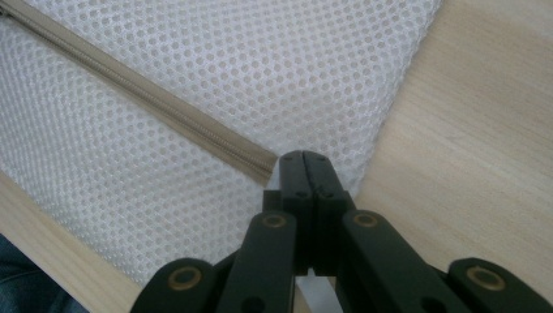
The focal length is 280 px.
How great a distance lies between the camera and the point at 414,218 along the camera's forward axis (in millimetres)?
110

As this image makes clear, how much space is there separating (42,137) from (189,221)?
9.0 centimetres

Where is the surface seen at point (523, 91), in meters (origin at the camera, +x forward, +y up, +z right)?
(0.107, 0.024, 0.094)

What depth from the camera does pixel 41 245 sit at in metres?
0.135

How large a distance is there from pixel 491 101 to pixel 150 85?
0.141 metres

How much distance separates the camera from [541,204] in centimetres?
10.4

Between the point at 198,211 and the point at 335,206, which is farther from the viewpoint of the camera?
the point at 198,211

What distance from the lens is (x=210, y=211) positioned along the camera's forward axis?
0.103 meters

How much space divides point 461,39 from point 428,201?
0.065m

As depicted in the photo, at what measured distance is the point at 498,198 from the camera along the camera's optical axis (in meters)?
0.106

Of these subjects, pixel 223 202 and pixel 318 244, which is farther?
pixel 223 202

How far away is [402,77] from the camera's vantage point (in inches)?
4.40

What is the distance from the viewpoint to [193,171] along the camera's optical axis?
0.116m

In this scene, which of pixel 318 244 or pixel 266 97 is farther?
pixel 266 97

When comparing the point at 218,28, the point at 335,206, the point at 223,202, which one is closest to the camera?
the point at 335,206

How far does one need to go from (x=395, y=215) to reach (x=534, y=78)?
73mm

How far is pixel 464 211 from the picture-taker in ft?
0.353

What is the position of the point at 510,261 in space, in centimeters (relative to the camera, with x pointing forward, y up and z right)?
(10.4, -3.9, 8.7)

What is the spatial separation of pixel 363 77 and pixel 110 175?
11.8 centimetres

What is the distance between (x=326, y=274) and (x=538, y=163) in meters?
0.093

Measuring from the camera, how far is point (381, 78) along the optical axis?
11.2cm

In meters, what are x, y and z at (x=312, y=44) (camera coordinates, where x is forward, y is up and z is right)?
(0.118, 0.047, 0.015)

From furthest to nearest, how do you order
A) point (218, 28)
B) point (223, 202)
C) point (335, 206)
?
point (218, 28), point (223, 202), point (335, 206)
